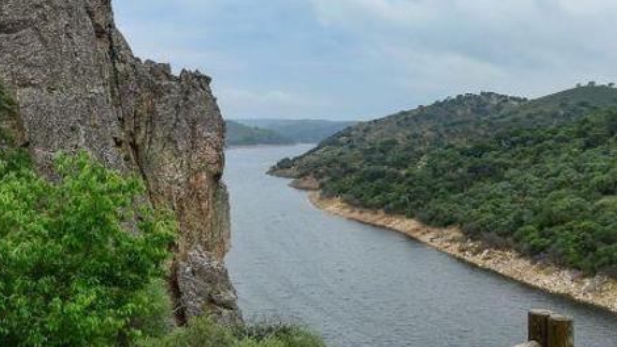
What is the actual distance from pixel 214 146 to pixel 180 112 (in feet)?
10.2

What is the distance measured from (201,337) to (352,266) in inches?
1638

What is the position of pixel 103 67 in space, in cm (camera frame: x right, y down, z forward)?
(-1091, -560, 4330)

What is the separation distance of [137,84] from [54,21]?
33.4 ft

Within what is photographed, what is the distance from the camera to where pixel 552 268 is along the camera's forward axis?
227 ft

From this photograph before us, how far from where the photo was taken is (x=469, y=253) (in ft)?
261

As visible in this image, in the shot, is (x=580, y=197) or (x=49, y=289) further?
(x=580, y=197)

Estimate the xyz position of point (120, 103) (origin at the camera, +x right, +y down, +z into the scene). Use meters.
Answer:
(-10.29, -3.82, 44.73)

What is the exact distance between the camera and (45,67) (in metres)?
36.2

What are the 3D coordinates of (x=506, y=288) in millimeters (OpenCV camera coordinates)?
(14571, 8487, 65563)

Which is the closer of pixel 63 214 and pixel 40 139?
pixel 63 214

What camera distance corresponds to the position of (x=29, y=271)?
58.3 ft

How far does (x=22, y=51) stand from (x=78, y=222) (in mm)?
19663

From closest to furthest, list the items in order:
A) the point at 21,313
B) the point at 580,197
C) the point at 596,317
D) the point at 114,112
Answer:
the point at 21,313, the point at 114,112, the point at 596,317, the point at 580,197

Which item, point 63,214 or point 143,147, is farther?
point 143,147

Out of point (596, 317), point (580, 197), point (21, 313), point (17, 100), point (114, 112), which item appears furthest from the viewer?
point (580, 197)

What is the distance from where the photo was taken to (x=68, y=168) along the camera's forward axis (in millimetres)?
21147

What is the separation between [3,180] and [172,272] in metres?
18.7

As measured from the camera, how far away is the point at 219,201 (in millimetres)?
53554

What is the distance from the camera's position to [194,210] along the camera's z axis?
48.2 metres

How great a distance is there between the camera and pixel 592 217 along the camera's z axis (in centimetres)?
7519

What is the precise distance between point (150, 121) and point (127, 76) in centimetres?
307

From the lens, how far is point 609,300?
199ft
